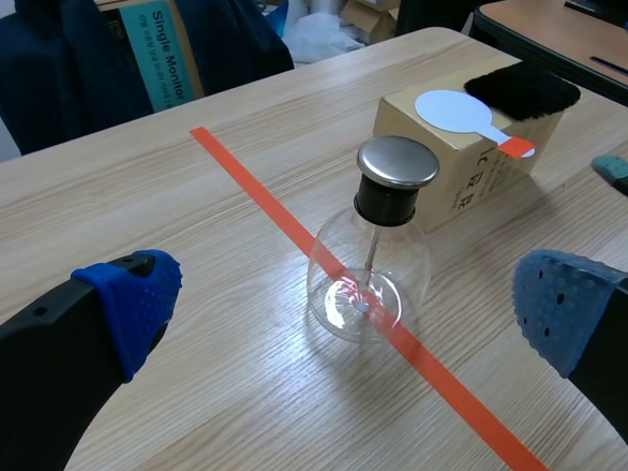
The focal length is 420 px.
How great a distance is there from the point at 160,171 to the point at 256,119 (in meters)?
0.145

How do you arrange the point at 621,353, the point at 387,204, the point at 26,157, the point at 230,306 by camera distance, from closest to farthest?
the point at 621,353 → the point at 387,204 → the point at 230,306 → the point at 26,157

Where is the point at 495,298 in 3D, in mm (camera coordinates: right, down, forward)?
(162, 57, 373)

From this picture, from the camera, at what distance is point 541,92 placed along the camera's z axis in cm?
39.7

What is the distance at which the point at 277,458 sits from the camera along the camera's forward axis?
10.93 inches

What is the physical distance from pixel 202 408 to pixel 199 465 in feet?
0.126

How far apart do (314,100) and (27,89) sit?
0.365m

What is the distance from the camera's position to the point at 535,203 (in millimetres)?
459

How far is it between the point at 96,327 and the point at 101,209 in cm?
38.9

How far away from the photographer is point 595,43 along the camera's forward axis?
0.734 m

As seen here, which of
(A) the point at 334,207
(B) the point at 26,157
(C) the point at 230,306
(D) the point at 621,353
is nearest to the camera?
(D) the point at 621,353

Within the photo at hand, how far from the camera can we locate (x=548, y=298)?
96 millimetres

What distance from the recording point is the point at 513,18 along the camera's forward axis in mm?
796

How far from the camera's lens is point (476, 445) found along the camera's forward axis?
288mm

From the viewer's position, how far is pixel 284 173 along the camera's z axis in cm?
47.5

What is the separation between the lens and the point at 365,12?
216.8 centimetres

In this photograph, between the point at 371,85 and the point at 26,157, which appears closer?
the point at 26,157

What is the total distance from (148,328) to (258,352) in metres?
0.242

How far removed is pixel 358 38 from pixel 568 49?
1.658 m

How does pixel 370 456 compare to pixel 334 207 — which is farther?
pixel 334 207

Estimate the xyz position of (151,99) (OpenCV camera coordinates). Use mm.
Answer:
(-228, -191, 597)

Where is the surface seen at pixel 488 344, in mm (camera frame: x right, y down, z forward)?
(143, 90, 341)

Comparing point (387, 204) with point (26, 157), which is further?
point (26, 157)
